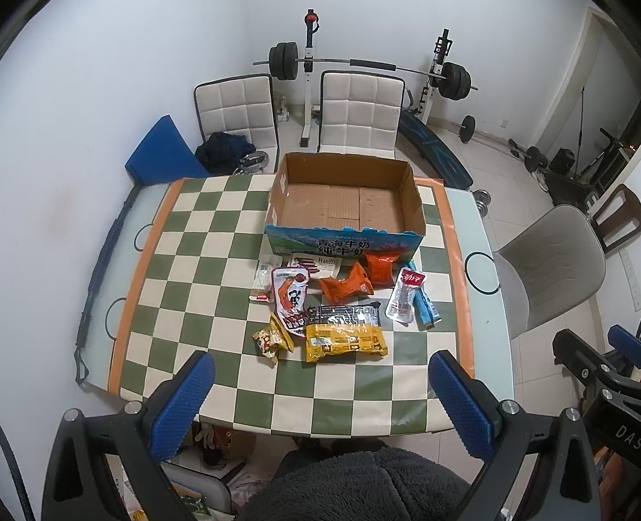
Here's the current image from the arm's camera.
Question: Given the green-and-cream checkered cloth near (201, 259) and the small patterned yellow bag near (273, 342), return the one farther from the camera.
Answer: the green-and-cream checkered cloth

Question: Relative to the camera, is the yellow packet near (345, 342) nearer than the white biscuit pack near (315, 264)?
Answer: yes

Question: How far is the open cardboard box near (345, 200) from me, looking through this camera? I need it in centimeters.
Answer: 69.2 cm

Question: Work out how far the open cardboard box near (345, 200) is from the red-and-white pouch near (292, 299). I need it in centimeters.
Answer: 32.2 cm

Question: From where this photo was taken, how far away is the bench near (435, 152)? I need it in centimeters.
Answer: 170.3 cm

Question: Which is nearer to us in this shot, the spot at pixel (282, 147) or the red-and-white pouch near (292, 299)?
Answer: the red-and-white pouch near (292, 299)

